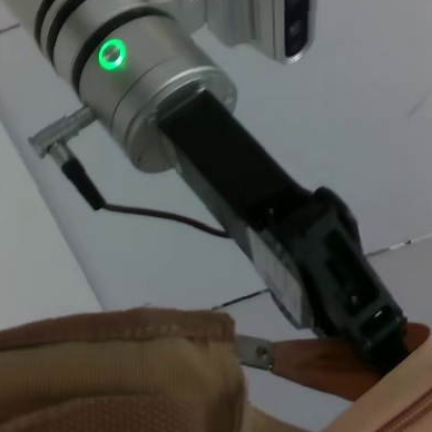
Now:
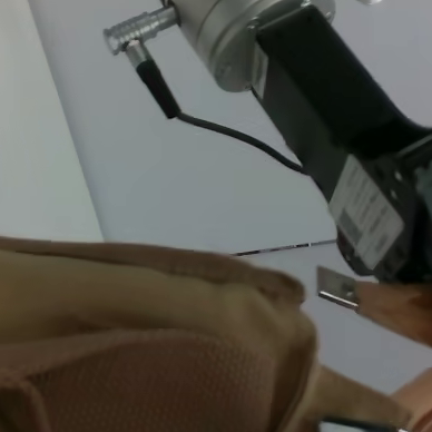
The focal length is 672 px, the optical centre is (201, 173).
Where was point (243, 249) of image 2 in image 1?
[239, 296]
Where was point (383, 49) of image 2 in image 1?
[330, 82]
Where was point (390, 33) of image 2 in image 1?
[333, 66]
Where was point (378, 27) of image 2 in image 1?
[320, 62]
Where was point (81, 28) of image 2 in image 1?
[43, 116]
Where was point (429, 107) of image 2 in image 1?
[385, 127]
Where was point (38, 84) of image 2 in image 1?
[10, 177]
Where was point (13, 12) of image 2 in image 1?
out of view
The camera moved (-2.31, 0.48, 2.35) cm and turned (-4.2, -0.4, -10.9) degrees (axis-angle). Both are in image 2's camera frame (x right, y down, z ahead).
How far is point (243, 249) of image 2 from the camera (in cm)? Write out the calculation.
Match in image 1: (239, 296)
Lens distortion: small
Without the rotation = (239, 296) rotated by (4.2, 0.4, 10.9) degrees = (224, 251)
Parallax in x = 224 - 243 = -19 px
Pixels from centre = 224 - 201 = 23 px
Depth = (focal length * move right - pixels from centre * move ahead) / parallax = (672 * (-2.31) - 23 * 2.35) / (-19) = (-1552.32 - 54.05) / (-19) = -1606.37 / (-19) = 84.5 cm
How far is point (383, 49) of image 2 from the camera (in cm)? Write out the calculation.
Match in image 1: (330, 82)
Lens distortion: small
Without the rotation = (330, 82) rotated by (4.2, 0.4, 10.9) degrees = (356, 58)
Parallax in x = 356 - 383 = -27 px
Pixels from centre = 356 - 201 = 155 px
Depth = (focal length * move right - pixels from centre * move ahead) / parallax = (672 * (-2.31) - 155 * 2.35) / (-27) = (-1552.32 - 364.25) / (-27) = -1916.57 / (-27) = 71.0 cm
